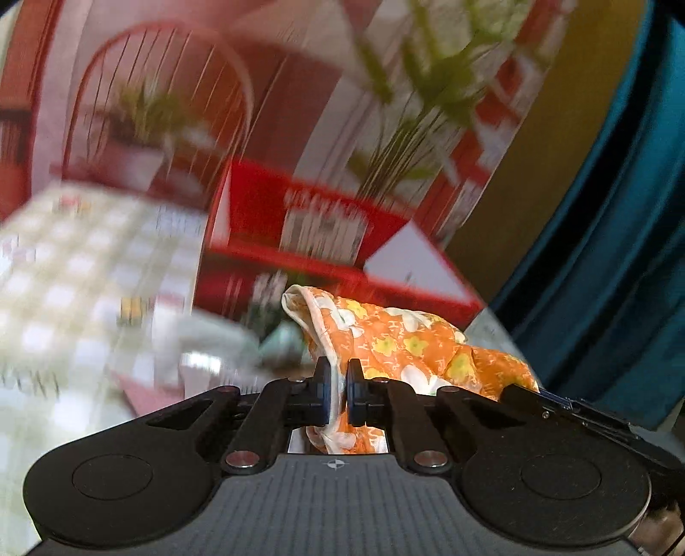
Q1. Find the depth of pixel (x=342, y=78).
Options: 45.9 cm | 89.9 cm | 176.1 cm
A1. 45.9 cm

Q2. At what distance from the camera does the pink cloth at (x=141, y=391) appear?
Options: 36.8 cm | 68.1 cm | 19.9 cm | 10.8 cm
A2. 19.9 cm

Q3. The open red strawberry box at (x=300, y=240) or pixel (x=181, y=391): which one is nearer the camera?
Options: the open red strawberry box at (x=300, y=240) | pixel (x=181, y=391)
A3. pixel (x=181, y=391)

